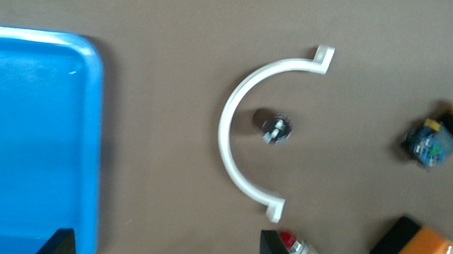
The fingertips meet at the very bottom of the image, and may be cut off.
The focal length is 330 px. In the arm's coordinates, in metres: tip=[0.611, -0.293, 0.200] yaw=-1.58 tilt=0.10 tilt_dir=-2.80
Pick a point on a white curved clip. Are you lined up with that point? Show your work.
White curved clip: at (320, 64)
Spot straight below the gripper: (172, 148)
Error right in the picture ≈ 0.159 m
Error up in the picture ≈ 0.089 m
Picture right, in the arm's axes = (cos(yaw), sin(yaw)) = (cos(-1.58), sin(-1.58)) = (-0.009, -1.000)
Picture up, in the arm's axes = (-sin(yaw), cos(yaw)) = (1.000, -0.009)
Move = error right × picture right + error up × picture up = 0.159 × (-0.009, -1.000) + 0.089 × (1.000, -0.009) = (0.088, -0.160) m
Goal = tip + move = (0.611, -0.293) + (0.088, -0.160) = (0.699, -0.453) m
Length of the move = √(0.088² + (-0.160)²) = 0.183 m
Lined up (within 0.02 m)? 0.183 ≥ 0.02, so no
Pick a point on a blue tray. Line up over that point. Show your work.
Blue tray: at (9, 97)
Spot straight below the gripper: (172, 148)
Error right in the picture ≈ -0.174 m
Error up in the picture ≈ 0.063 m
Picture right, in the arm's axes = (cos(yaw), sin(yaw)) = (cos(-1.58), sin(-1.58)) = (-0.009, -1.000)
Picture up, in the arm's axes = (-sin(yaw), cos(yaw)) = (1.000, -0.009)
Move = error right × picture right + error up × picture up = -0.174 × (-0.009, -1.000) + 0.063 × (1.000, -0.009) = (0.065, 0.173) m
Goal = tip + move = (0.611, -0.293) + (0.065, 0.173) = (0.676, -0.120) m
Length of the move = √(0.065² + 0.173²) = 0.185 m
Already lined up (within 0.02 m)? 0.185 ≥ 0.02, so no
